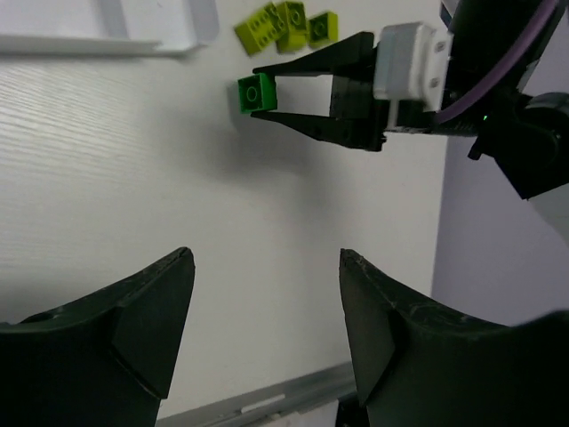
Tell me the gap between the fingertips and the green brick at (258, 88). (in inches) approx. 8.5 in
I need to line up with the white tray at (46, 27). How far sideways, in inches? left by 6.0 in
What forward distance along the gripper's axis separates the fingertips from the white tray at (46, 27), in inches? approx. 6.4 in
